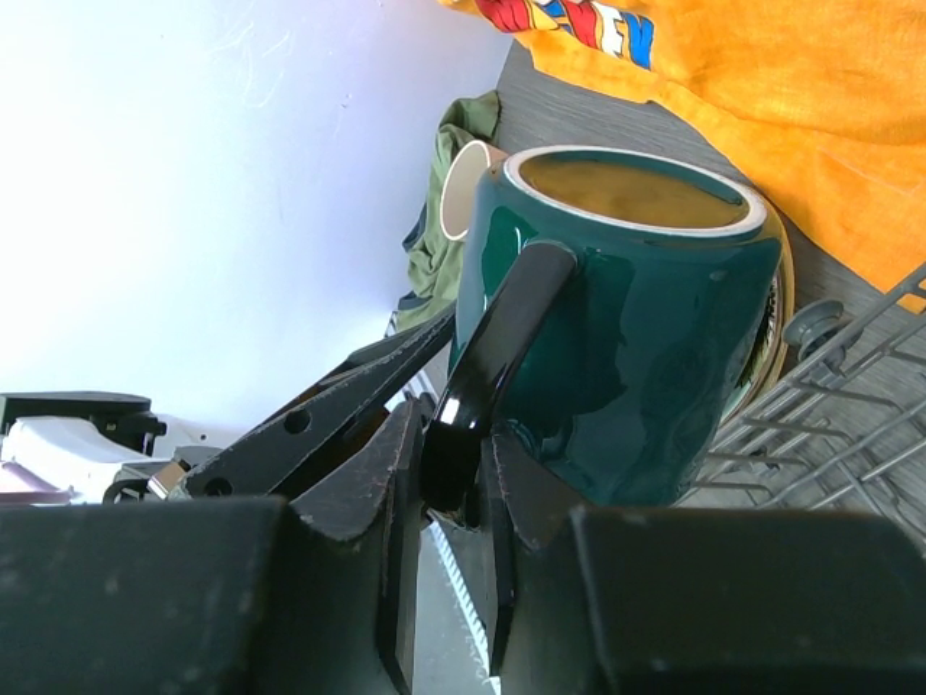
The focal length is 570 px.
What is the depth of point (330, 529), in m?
0.067
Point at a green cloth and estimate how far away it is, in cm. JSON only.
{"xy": [470, 119], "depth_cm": 72.4}
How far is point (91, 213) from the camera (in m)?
0.723
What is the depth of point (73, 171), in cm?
69.1
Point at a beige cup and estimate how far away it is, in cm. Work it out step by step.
Location: (478, 155)
Edge pixels: (443, 229), (487, 145)
Size in pixels = √((487 - 443)² + (229 - 145)²) = 95 px
Real size ≈ 8.3 cm
Depth = focal length × real size / size in pixels = 570 × 8.3 / 95 = 49.8 cm
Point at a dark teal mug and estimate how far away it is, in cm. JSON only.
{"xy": [605, 326], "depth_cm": 13.5}
